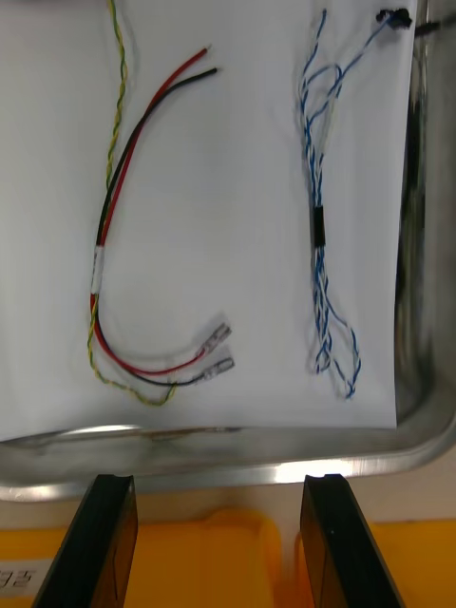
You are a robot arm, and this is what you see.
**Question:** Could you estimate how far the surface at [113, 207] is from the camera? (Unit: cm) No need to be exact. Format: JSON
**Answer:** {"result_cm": 18}

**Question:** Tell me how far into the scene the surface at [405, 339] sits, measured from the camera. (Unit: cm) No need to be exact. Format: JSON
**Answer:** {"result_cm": 19}

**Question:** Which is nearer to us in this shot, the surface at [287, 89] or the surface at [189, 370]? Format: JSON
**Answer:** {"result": "surface at [287, 89]"}

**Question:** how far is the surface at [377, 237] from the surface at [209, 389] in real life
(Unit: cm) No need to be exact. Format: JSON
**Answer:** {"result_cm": 12}

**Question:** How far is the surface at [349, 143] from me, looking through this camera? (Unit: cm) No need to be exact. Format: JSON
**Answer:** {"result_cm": 17}

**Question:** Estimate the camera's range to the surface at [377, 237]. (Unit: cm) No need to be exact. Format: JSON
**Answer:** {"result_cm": 18}

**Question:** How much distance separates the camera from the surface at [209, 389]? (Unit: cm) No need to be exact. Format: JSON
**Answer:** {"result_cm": 20}

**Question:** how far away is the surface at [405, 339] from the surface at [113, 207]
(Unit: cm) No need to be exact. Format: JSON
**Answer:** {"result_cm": 16}

